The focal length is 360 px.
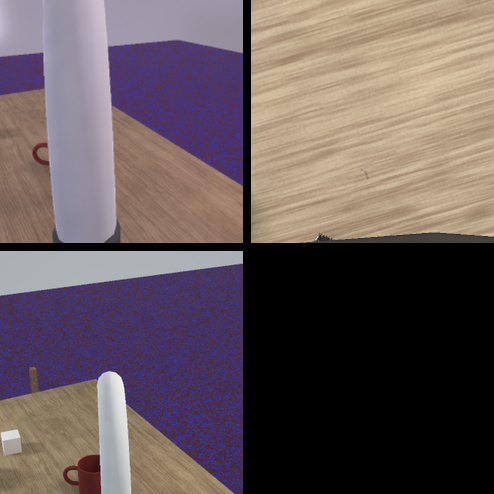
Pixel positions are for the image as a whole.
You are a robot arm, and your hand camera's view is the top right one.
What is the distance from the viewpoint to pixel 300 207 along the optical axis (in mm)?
110

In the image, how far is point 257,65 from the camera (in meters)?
0.101

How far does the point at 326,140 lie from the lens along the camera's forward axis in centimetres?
10.4

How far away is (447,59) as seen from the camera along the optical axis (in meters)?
0.095

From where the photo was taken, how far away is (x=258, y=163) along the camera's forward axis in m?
0.108

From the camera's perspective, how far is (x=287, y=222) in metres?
0.111

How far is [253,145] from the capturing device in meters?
0.106

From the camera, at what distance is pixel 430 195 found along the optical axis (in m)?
0.105
